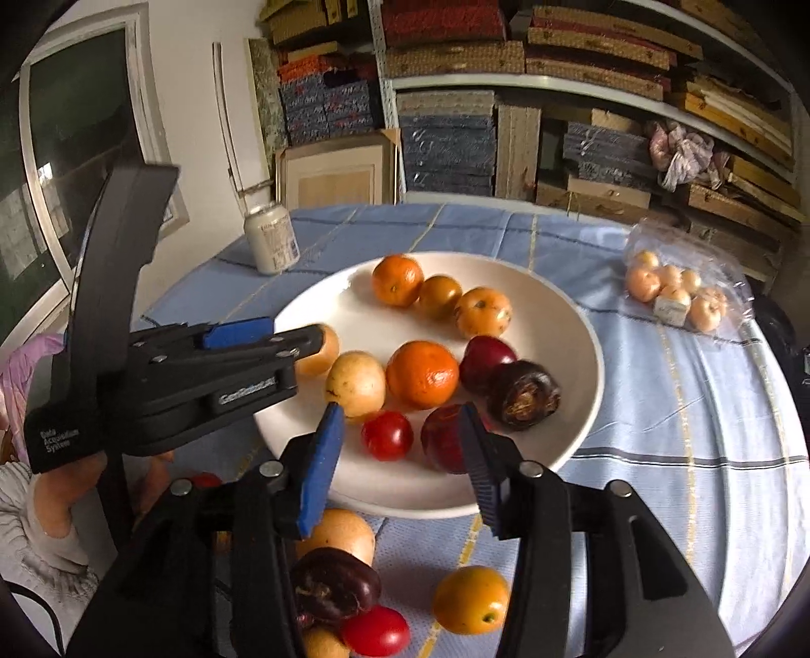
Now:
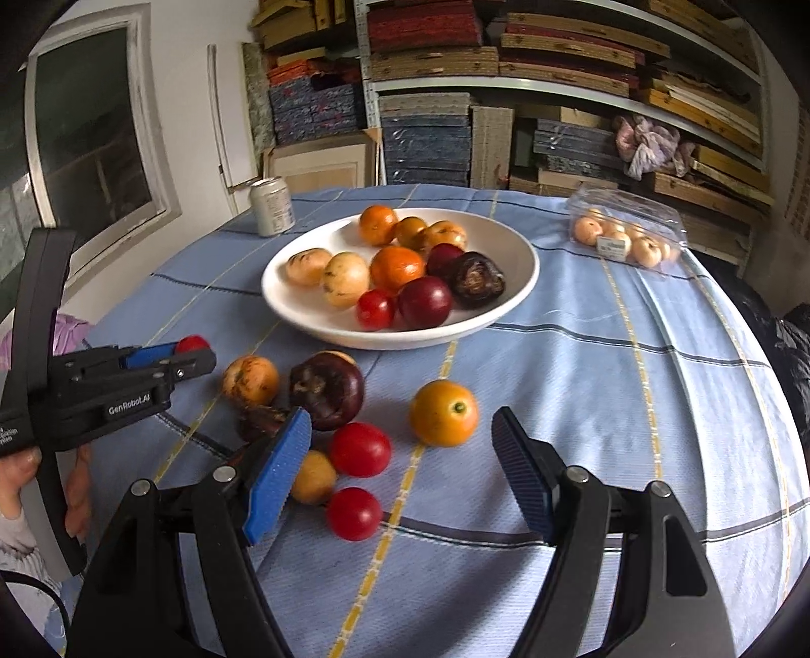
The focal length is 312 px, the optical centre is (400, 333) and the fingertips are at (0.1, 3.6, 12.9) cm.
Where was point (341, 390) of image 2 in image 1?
[352, 601]
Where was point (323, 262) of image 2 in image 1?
[327, 356]
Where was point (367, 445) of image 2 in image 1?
[383, 634]
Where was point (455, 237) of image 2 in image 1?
[497, 315]
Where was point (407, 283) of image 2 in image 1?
[436, 408]
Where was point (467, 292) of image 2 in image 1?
[513, 419]
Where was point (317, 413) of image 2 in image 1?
[325, 613]
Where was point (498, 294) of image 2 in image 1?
[550, 413]
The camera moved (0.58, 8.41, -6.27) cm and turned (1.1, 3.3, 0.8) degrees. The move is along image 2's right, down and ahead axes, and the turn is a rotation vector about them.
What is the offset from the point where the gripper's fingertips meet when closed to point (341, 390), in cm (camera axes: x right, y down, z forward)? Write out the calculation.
Same point in image 1: (352, 601)
Lens distortion: too large to triangulate
Depth ≈ 15.2 cm
Right of the camera = (x − centre x) × depth / focal length = (341 − 400) × 15.2 / 312 = -2.9 cm
Down from the camera = (y − centre y) × depth / focal length = (390 − 333) × 15.2 / 312 = 2.8 cm
Offset = (right, down, depth) − fingertips = (-2.9, 2.8, 15.2) − (0.1, 3.6, 12.9) = (-3.0, -0.8, 2.3) cm
Between the fingers? no
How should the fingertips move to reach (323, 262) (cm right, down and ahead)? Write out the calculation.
Same point in image 1: (327, 356)
Lens distortion: small
With the camera's turn undone = (327, 356) rotated by (-1.1, -3.3, -0.8) degrees = (308, 364)
Disparity in y = 364 − 262 = 102 px
Pixels from centre = 364 − 333 = 31 px
Depth = (focal length × move down − pixels from centre × move ahead) / disparity = (312 × 8.41 − 31 × (-6.27)) / 102 = (2623.92 − (-194.37)) / 102 = 2818.29 / 102 = 27.6 cm
Right of the camera ≈ -7.0 cm
Down from the camera ≈ -6.5 cm
Offset = (right, down, depth) − fingertips = (-7.0, -6.5, 27.6) − (0.1, 3.6, 12.9) = (-7.1, -10.1, 14.7) cm
Between the fingers? no
